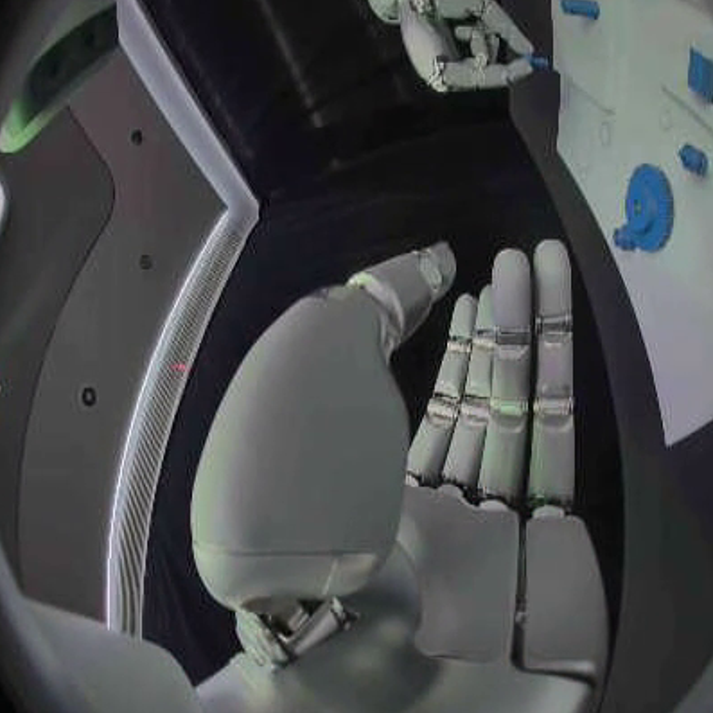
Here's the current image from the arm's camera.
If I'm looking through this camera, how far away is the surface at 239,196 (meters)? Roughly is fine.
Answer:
1.59 m
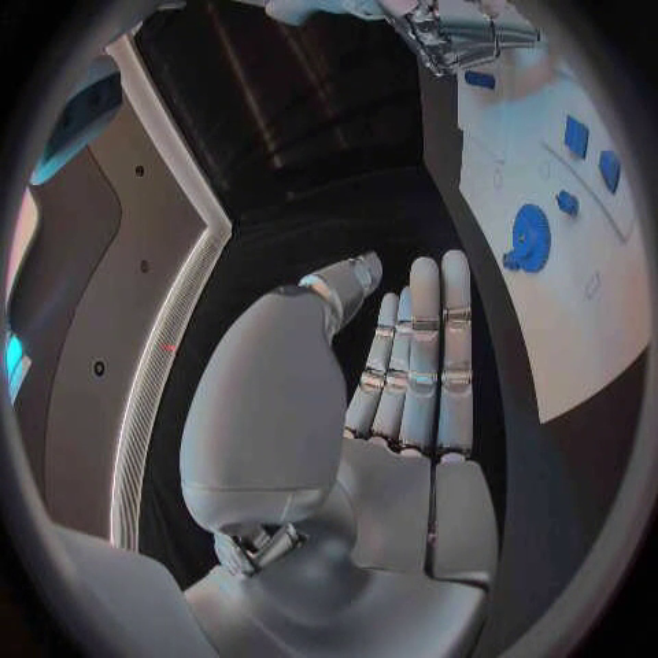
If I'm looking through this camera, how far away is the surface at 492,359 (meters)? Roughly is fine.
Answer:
0.25 m
